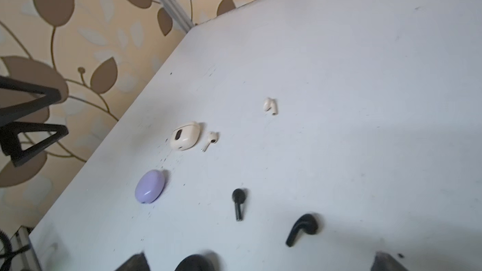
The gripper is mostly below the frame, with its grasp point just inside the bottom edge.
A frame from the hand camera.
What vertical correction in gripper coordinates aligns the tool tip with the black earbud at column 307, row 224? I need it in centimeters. Move 6.3 centimeters down.
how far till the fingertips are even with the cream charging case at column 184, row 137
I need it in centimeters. The cream charging case at column 184, row 137 is 26.2 centimeters ahead.
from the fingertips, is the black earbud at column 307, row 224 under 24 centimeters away Yes.
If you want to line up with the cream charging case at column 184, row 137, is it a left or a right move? Going by the photo, left.
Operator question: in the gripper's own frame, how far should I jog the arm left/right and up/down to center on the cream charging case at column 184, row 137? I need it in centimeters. Shift 11.5 centimeters left and 7.7 centimeters down.
